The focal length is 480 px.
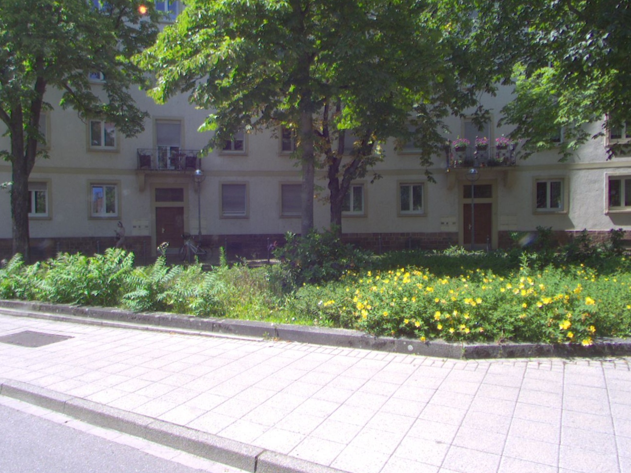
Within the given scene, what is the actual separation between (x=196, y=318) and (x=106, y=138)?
18191mm

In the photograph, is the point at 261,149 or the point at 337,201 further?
the point at 261,149

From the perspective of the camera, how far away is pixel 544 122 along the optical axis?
737 inches

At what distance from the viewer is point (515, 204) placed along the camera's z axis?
80.3ft

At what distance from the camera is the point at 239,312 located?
708 cm

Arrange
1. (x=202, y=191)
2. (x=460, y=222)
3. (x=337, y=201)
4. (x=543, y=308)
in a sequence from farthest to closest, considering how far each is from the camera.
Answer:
(x=460, y=222) > (x=202, y=191) > (x=337, y=201) > (x=543, y=308)

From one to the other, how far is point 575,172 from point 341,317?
21.9m

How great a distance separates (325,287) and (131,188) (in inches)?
682

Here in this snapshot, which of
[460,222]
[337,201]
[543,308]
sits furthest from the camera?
[460,222]

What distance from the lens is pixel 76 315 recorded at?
767 cm

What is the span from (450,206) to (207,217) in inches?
476

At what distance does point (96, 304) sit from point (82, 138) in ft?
52.0

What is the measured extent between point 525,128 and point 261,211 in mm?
12097

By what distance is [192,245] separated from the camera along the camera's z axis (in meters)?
20.4

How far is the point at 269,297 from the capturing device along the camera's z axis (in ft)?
27.1

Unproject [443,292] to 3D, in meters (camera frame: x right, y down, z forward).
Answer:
(1.43, 0.61, 5.61)

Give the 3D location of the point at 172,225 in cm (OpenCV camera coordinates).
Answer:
(-707, -54, 2302)

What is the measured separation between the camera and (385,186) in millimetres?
24803

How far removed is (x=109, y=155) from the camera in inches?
852

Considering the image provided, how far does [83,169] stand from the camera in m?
21.1

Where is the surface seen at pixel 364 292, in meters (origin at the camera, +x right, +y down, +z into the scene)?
(0.61, 0.69, 6.21)

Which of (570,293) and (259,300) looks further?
(259,300)

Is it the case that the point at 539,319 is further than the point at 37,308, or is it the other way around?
the point at 37,308
